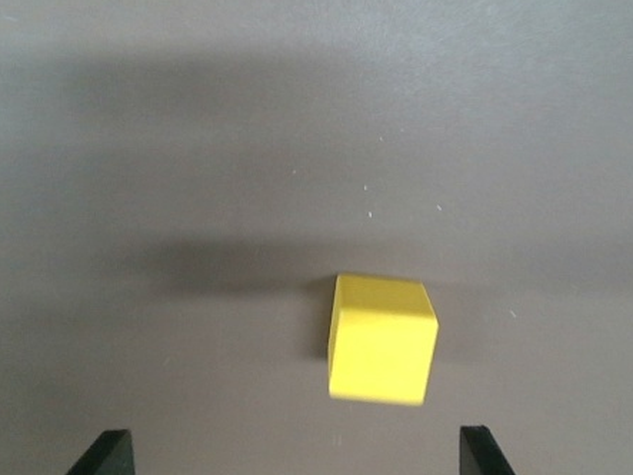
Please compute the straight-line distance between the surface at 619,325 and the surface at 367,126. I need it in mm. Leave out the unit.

190

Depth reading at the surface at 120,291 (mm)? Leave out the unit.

320

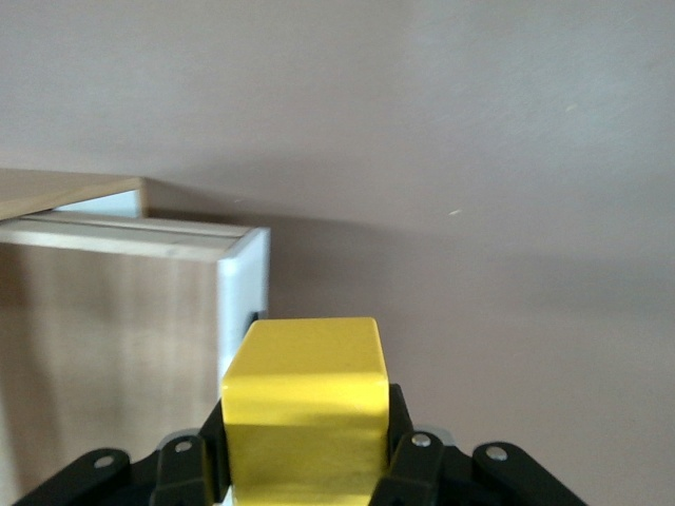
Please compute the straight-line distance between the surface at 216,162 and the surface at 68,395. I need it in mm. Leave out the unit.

241

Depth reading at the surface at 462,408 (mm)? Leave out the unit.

453

